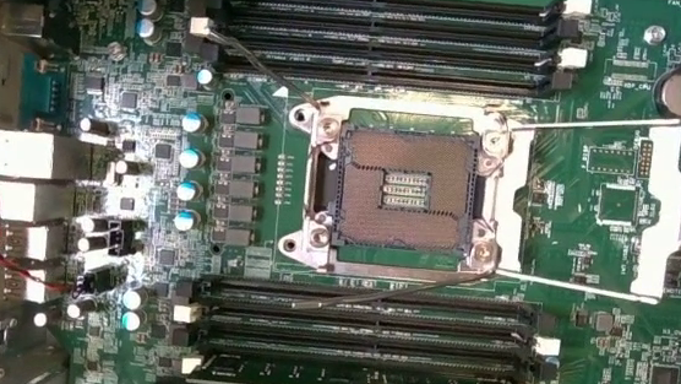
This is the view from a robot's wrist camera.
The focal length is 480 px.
1. How wide is the square open processor socket where the fingers would close on it? Use m.
0.059 metres
2. How far is the green motherboard located at (x=606, y=203) to the square open processor socket located at (x=396, y=183)? Use m.
0.091 metres
3. please estimate depth for the green motherboard
Use m.
0.207 metres
